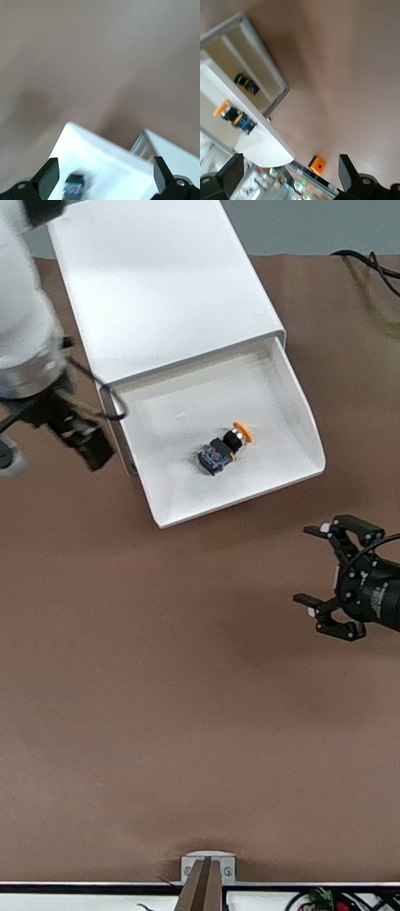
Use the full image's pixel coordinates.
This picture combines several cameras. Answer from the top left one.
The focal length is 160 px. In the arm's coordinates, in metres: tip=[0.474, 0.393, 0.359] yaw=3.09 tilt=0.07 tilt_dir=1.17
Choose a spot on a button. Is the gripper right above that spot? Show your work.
Button: at (74, 185)
Where the gripper would land: (115, 98)
Gap right in the picture: about -0.076 m
Gap up in the picture: about -0.134 m
Picture right, in the arm's axes = (cos(yaw), sin(yaw)) = (cos(3.09), sin(3.09)) = (-0.999, 0.052)
Picture up, in the arm's axes = (-sin(yaw), cos(yaw)) = (-0.052, -0.999)
Move = gap right * picture right + gap up * picture up = -0.076 * (-0.999, 0.052) + (-0.134) * (-0.052, -0.999) = (0.083, 0.130) m
New position = tip + move = (0.474, 0.393) + (0.083, 0.130) = (0.557, 0.523) m
Distance to move = sqrt(0.083^2 + 0.130^2) = 0.154 m
Lined up (within 0.02 m)? 0.154 >= 0.02, so no
